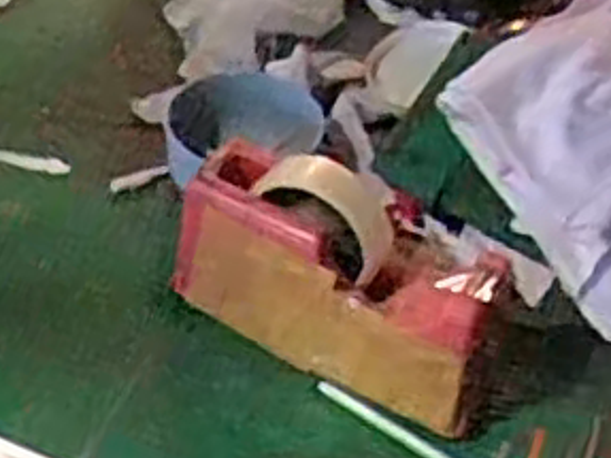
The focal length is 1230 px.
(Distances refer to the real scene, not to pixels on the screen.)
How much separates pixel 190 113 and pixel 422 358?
11.43 inches

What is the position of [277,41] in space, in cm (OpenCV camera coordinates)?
(-2.2, -14.9, 97.5)

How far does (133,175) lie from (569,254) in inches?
11.74

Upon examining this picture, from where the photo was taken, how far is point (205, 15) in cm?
98.0

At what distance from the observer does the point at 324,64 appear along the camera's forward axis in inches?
36.46

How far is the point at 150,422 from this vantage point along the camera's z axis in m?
0.801

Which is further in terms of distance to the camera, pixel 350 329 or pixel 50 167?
pixel 50 167

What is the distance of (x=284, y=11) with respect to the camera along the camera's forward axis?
969 mm

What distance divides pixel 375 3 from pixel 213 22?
0.131m

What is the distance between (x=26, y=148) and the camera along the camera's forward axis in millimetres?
886

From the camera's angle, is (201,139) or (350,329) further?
(201,139)

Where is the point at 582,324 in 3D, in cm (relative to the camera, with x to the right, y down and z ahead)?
(17.3, 5.9, 81.2)

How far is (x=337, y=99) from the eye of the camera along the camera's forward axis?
91.5cm

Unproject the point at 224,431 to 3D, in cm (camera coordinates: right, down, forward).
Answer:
(-5.2, 12.7, 78.2)

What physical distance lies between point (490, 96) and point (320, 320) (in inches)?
8.30

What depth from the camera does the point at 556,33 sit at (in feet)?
2.911

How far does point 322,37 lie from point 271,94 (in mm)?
121

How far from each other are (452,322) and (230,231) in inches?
5.55

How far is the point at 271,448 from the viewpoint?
30.20 inches

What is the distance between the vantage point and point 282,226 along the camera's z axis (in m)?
0.720
